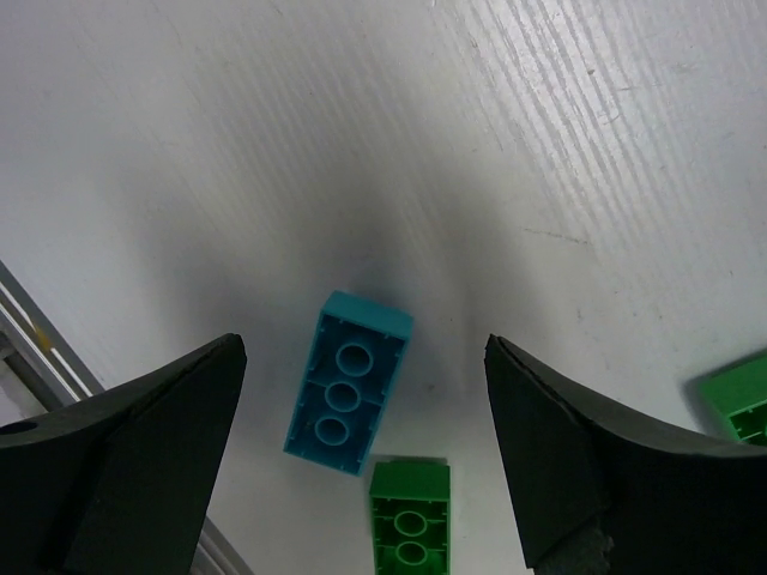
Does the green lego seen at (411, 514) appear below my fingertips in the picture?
yes
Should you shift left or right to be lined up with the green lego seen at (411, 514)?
right
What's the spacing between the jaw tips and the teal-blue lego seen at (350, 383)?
0.023 meters
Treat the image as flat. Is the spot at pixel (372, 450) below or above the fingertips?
below
